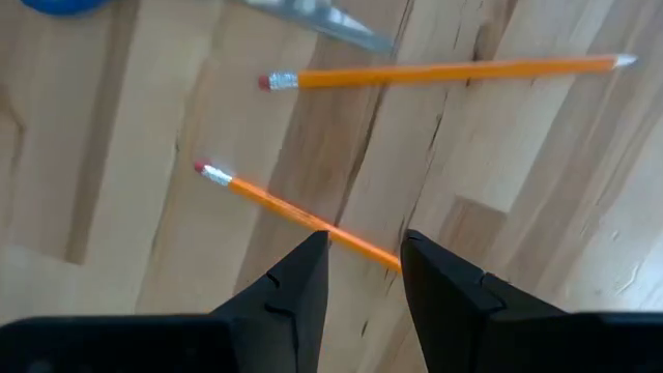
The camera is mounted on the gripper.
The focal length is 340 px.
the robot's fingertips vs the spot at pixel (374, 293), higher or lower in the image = higher
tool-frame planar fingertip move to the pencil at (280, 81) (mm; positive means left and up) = (+41, +46)
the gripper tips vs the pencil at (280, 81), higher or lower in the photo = lower
